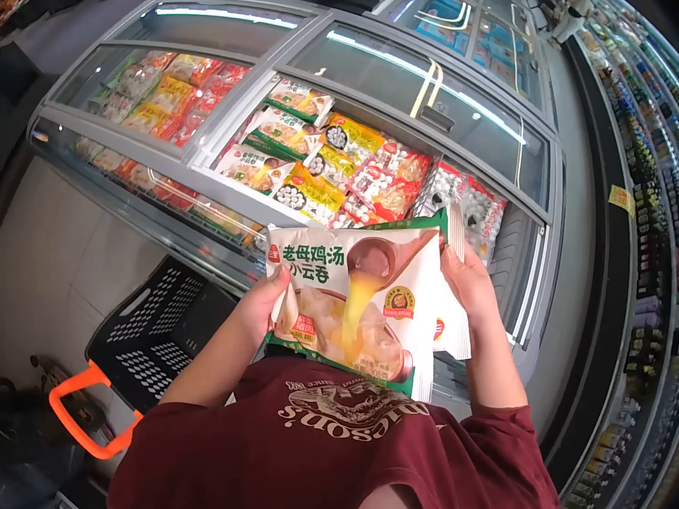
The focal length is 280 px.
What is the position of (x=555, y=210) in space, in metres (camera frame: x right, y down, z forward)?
(0.563, -0.119, 0.569)

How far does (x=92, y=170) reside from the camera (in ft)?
1.918

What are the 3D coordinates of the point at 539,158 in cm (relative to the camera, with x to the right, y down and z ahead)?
(59.8, -28.3, 64.5)

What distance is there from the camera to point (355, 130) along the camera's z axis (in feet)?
3.039

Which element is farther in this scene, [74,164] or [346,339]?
[74,164]

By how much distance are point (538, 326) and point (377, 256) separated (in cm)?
50.2

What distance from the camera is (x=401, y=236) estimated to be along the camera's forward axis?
243 mm

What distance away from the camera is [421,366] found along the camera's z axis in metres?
0.237

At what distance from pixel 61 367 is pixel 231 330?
1.509 meters

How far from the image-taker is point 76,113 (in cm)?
42.9

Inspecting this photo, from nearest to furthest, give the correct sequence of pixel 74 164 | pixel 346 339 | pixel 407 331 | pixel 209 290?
pixel 407 331 < pixel 346 339 < pixel 74 164 < pixel 209 290

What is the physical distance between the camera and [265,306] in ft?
1.073

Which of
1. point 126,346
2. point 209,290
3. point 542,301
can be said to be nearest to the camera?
point 542,301

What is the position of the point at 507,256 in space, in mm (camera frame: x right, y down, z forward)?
(554, 1, 810)

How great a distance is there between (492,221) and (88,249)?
1963 mm

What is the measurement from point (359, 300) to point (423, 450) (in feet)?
0.482

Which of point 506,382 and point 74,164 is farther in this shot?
point 74,164

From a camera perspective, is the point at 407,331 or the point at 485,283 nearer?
the point at 407,331

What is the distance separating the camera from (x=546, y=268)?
53.3 centimetres

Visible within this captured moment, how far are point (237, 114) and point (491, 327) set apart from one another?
1.888 feet

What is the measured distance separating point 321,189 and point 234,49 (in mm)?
667

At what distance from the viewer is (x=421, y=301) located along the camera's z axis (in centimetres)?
23.3

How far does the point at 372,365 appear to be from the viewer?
24.8 cm
